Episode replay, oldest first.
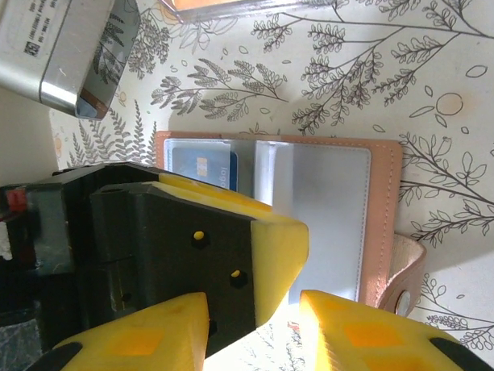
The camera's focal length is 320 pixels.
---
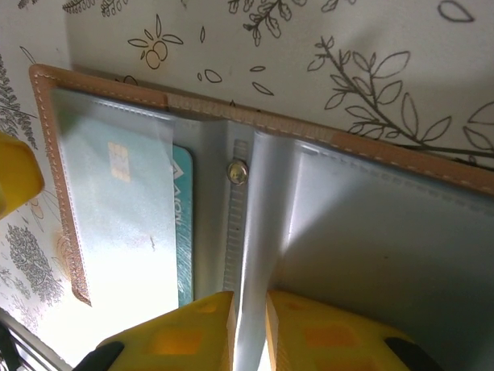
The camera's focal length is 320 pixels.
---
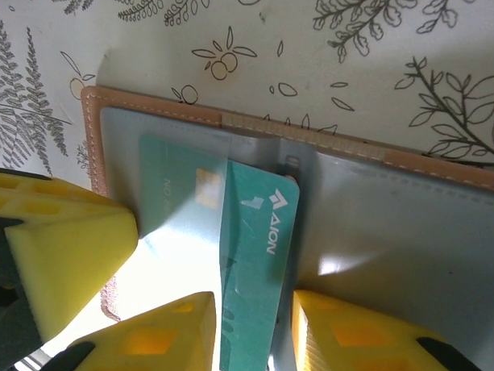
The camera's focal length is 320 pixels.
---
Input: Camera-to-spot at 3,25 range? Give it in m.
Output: 0.125 metres
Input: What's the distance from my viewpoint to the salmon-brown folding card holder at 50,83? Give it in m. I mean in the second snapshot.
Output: 0.107 metres
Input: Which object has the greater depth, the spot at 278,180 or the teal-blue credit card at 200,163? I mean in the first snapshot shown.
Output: the teal-blue credit card at 200,163
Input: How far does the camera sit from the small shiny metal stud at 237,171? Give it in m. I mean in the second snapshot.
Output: 0.079 metres
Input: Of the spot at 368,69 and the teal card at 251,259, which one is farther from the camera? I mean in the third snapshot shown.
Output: the teal card at 251,259
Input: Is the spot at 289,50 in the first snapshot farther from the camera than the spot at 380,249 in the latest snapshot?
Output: yep
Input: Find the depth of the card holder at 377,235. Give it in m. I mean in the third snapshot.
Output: 0.077 metres
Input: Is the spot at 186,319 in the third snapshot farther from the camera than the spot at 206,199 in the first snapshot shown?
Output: nope
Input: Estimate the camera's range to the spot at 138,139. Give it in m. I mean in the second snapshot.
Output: 0.084 metres
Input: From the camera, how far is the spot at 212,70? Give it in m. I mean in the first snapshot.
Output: 0.191 metres
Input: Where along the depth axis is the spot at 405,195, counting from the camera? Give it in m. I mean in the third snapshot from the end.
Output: 0.137 metres
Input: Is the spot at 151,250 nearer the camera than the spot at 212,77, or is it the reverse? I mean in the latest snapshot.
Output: the spot at 212,77
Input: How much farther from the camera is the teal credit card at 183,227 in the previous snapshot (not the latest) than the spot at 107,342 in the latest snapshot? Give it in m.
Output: 0.024 metres
